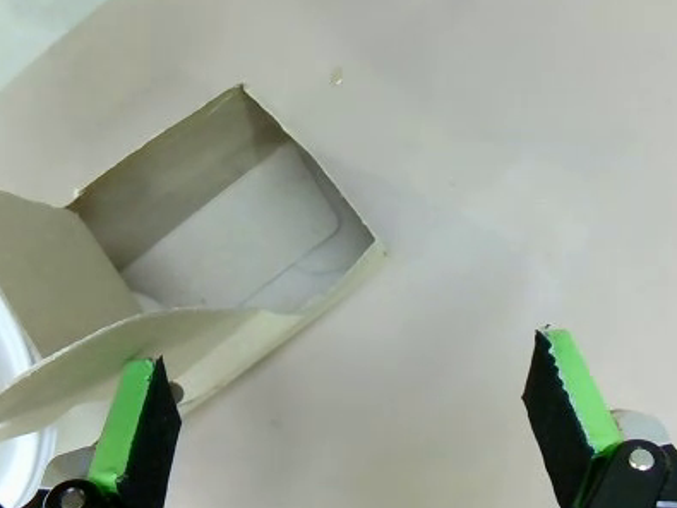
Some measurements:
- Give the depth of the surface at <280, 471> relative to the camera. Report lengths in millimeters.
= 307
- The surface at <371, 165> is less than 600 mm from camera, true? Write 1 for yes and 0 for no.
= 1
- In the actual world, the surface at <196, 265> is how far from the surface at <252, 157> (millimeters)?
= 65
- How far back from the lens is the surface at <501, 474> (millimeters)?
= 290
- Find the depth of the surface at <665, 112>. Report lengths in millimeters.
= 296
